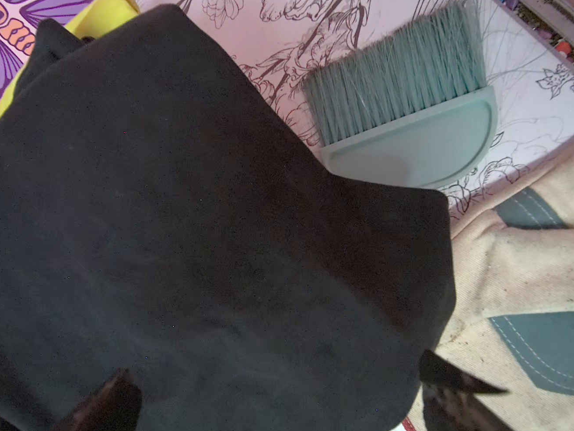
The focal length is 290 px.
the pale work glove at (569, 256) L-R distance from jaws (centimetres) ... 16.1 to the right
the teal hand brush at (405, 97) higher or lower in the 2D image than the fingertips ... higher
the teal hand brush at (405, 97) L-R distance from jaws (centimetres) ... 9.2 to the right
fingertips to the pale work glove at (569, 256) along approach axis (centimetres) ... 7.6
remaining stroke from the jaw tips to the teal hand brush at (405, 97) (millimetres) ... 168
